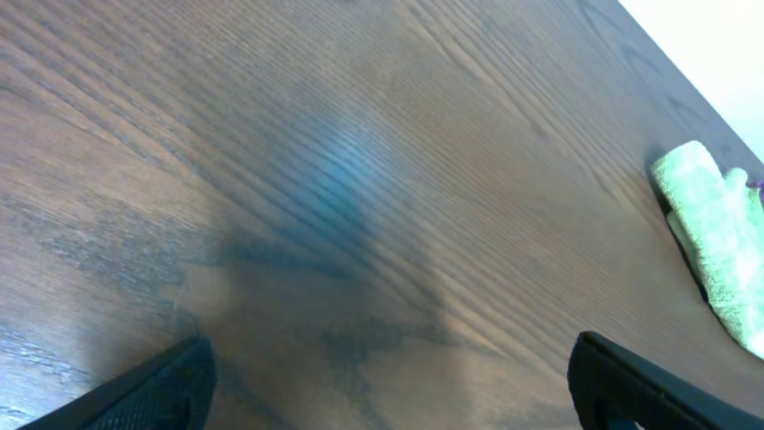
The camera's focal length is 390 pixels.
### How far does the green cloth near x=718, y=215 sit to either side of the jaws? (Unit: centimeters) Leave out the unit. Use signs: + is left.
-31.7

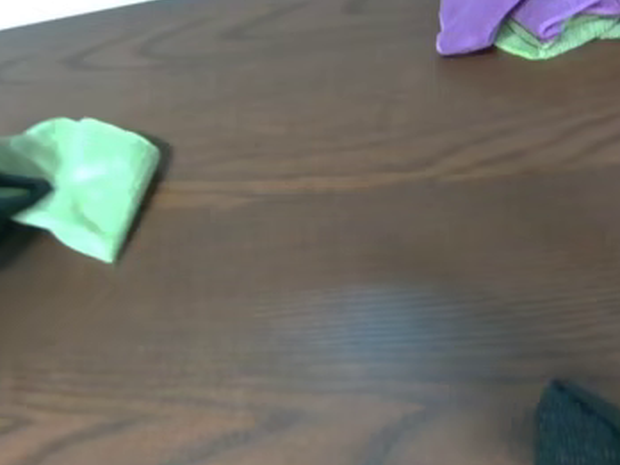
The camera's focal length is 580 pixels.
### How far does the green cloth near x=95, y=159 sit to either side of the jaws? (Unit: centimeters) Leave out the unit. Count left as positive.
13.8

